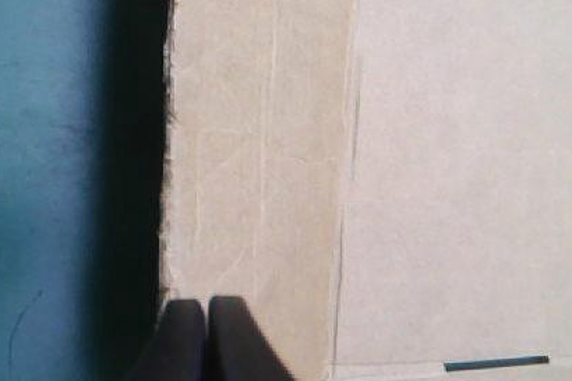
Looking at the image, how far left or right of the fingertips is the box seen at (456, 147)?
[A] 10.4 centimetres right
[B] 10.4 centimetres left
A
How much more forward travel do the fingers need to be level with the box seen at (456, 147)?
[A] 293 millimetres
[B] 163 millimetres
B
